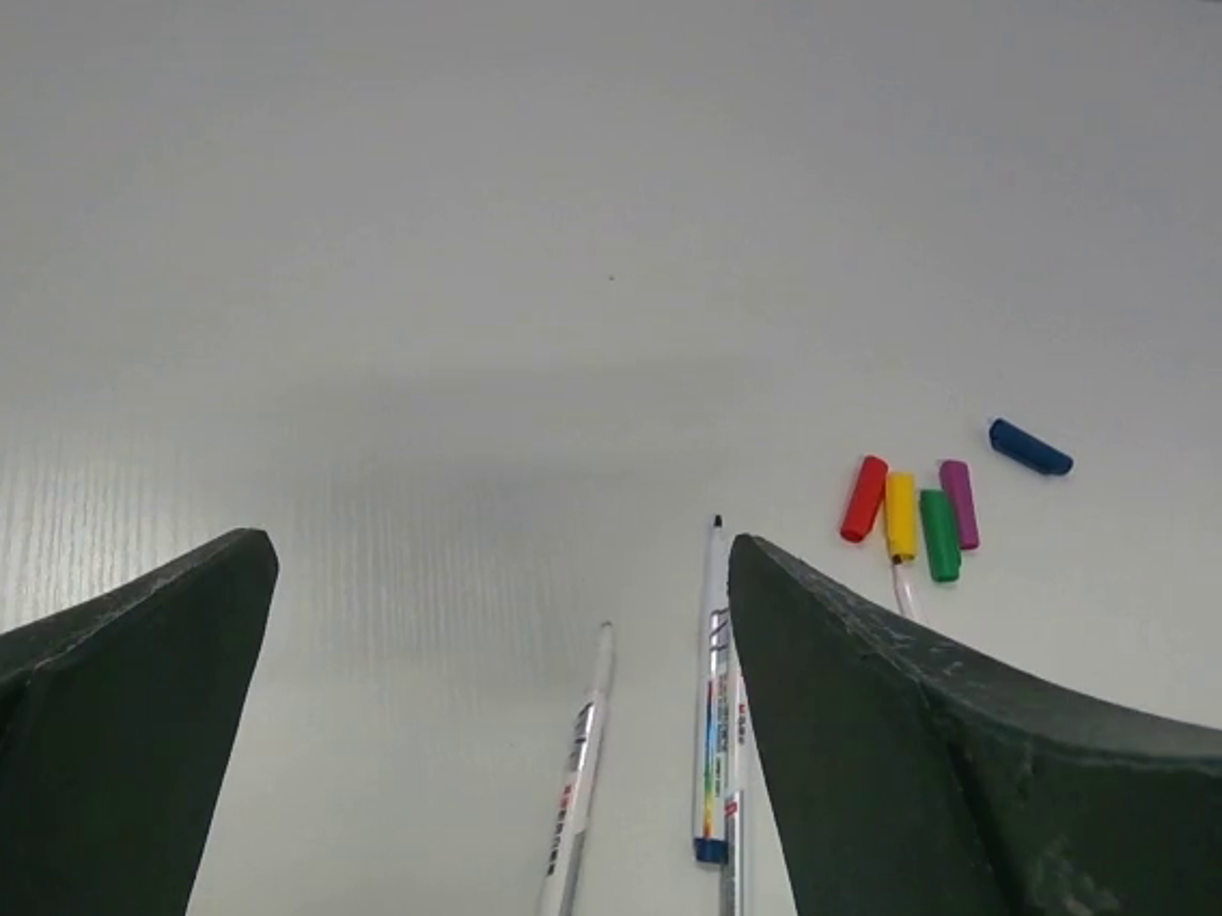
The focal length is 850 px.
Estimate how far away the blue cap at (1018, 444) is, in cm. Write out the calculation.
Physical size ≈ 4.5 cm
Endpoints: (990, 430), (1071, 471)
Apparent size = √((1071 - 990)² + (471 - 430)²) = 91 px
Distance = focal length × physical size / apparent size = 850 × 4.5 / 91 = 42.0 cm
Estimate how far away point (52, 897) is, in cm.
8.4
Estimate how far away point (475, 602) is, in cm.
32.0
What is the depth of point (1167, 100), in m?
0.597
